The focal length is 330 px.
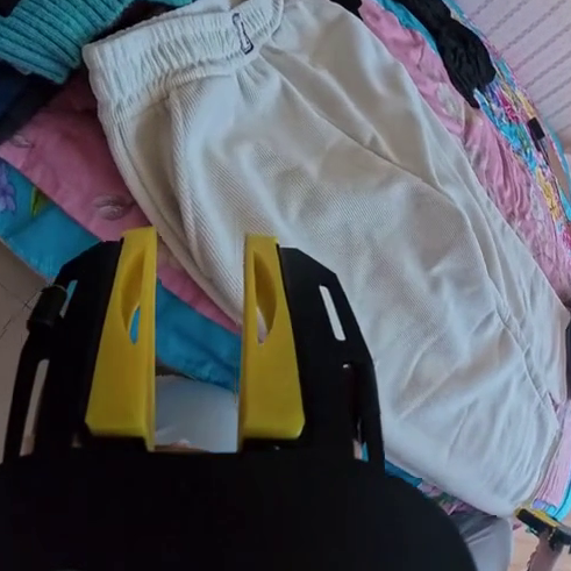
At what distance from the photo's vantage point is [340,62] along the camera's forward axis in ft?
1.186

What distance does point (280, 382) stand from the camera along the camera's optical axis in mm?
76

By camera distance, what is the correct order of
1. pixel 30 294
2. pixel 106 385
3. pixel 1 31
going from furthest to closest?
1. pixel 30 294
2. pixel 1 31
3. pixel 106 385

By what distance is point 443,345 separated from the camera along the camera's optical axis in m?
0.401

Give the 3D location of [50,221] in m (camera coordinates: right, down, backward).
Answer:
(-0.214, -0.054, -0.244)

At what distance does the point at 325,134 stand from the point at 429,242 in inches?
6.45

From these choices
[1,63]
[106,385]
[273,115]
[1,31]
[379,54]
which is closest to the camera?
[106,385]

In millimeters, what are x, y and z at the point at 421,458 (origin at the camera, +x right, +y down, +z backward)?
(188, 229, -399)

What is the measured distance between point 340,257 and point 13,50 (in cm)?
32.7

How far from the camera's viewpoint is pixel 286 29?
342 mm

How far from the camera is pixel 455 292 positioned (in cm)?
39.3

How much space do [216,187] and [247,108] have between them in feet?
0.335

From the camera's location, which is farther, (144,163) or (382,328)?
(382,328)

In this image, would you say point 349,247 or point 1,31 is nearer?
point 1,31

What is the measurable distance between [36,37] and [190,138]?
137mm

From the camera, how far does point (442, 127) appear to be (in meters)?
0.513

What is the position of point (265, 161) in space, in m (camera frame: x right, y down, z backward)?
(-0.015, -0.115, -0.290)

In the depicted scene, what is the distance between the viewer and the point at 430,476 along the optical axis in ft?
1.358

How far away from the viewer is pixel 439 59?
735 millimetres

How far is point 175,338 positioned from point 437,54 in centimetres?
99.4

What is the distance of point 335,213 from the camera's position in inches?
12.46

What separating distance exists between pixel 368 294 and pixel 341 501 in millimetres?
302

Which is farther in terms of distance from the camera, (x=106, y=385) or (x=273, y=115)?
(x=273, y=115)
